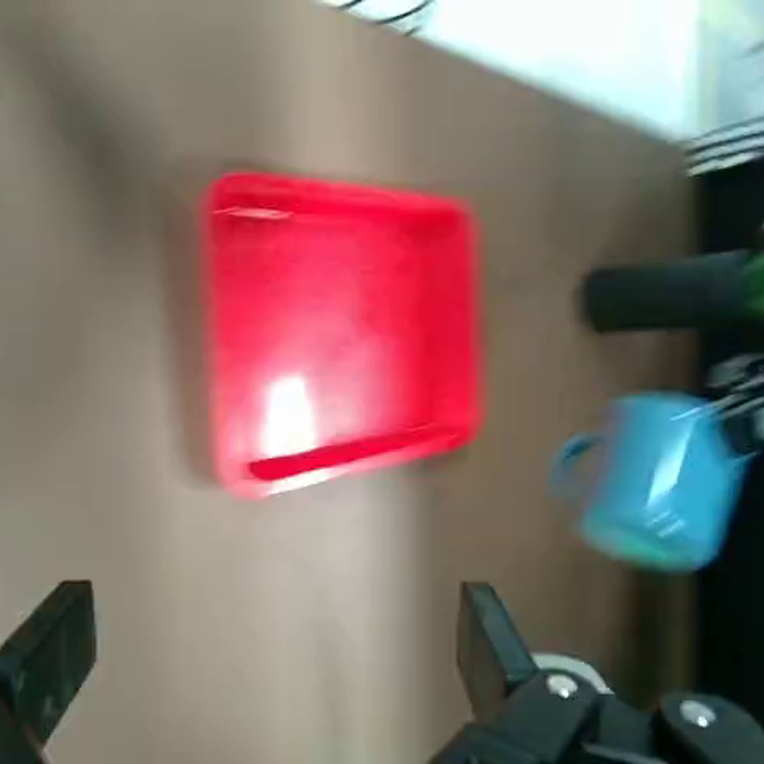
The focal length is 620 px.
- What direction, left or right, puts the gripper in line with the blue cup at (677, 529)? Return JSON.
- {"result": "right"}
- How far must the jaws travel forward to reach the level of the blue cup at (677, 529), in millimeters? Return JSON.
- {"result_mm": 196}
